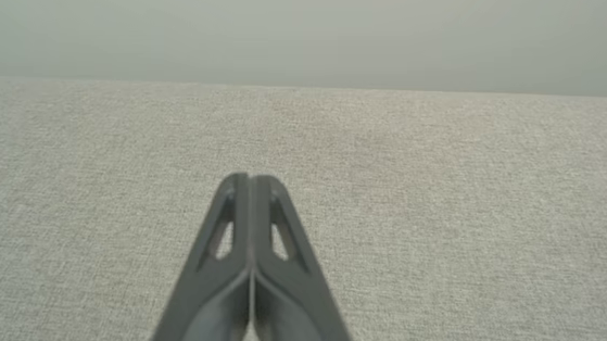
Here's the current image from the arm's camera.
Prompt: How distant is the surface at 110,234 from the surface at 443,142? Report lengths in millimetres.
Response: Somewhere around 235 millimetres.

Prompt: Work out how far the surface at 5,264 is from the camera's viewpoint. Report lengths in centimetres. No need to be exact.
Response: I'd estimate 27 centimetres.

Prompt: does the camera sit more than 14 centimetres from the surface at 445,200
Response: Yes

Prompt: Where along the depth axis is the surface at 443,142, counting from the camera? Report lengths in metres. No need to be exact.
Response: The surface at 443,142 sits about 0.39 metres away.

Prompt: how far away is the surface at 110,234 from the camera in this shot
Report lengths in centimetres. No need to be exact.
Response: Maybe 29 centimetres.

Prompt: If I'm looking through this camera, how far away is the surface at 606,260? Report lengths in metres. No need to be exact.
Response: About 0.30 metres from the camera.

